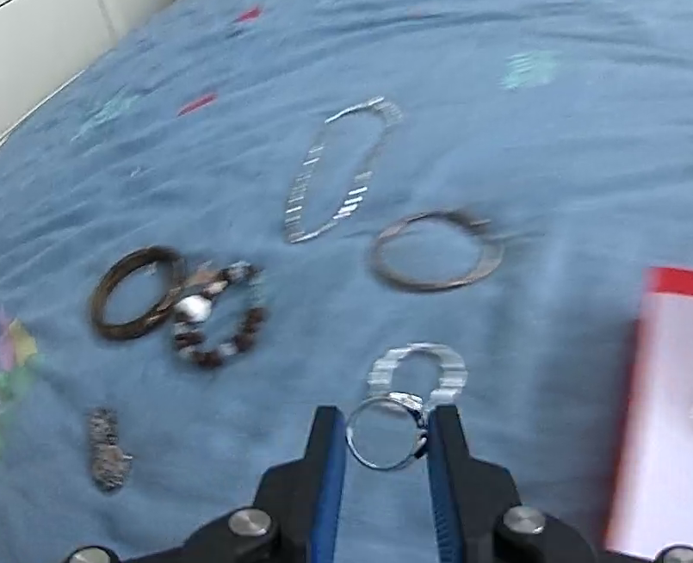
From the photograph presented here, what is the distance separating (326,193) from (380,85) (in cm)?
17.4

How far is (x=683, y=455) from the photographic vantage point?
0.183 m

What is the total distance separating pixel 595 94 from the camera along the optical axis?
39.8cm

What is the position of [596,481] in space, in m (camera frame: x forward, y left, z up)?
(0.184, -0.099, -0.081)

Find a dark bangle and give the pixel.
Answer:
(134, 293)

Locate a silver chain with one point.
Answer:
[337, 172]

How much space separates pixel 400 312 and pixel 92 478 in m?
0.195

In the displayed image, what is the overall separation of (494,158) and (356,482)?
243 millimetres

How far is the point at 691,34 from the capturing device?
0.463 m

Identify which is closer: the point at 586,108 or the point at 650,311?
the point at 650,311

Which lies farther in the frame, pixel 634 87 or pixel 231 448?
pixel 634 87

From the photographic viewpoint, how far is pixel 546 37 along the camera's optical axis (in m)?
0.504

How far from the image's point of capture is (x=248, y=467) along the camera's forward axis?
0.770 feet

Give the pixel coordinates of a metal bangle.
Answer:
(437,251)

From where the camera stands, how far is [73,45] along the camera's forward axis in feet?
4.128

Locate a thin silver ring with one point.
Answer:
(361, 450)

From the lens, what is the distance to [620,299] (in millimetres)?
244

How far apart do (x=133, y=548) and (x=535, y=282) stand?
0.801 ft

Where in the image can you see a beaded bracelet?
(220, 326)

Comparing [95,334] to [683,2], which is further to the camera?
[683,2]

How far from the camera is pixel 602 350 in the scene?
0.226 m

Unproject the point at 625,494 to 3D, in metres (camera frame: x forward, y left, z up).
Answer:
(0.155, -0.096, -0.075)
